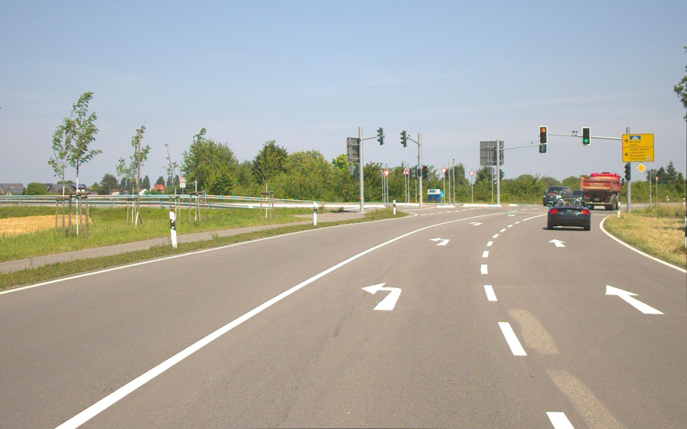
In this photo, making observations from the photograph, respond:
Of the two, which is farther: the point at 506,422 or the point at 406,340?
the point at 406,340

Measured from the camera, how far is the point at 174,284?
19.9 m

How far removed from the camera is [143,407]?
8.66 metres

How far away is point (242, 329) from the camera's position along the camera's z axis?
13.5 metres

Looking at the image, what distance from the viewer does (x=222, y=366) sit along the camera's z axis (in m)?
10.6

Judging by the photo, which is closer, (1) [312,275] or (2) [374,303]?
(2) [374,303]

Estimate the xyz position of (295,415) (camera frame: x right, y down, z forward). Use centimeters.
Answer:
(-32, 140, 845)

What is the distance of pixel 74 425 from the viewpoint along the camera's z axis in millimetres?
7868

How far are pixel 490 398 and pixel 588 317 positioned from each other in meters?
6.46

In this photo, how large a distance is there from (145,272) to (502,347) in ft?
38.2

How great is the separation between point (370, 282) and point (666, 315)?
20.3 feet

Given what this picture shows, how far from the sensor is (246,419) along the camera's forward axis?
8.23 metres

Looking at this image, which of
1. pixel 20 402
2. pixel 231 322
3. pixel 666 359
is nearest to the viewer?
pixel 20 402

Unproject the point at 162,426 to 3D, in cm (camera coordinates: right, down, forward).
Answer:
(-114, 138, 786)

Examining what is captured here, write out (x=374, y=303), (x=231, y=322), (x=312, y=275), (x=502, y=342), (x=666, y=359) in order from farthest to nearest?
(x=312, y=275) → (x=374, y=303) → (x=231, y=322) → (x=502, y=342) → (x=666, y=359)

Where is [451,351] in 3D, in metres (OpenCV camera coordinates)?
(1.07, 1.36, 11.88)

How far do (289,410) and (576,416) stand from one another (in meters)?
2.00

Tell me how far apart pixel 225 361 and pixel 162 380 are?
1.19 m

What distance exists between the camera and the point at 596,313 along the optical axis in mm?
15761

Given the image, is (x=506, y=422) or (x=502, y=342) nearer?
(x=506, y=422)

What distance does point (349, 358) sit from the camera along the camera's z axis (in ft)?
37.0

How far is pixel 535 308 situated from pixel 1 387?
8713 mm

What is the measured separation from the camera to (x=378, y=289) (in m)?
19.3
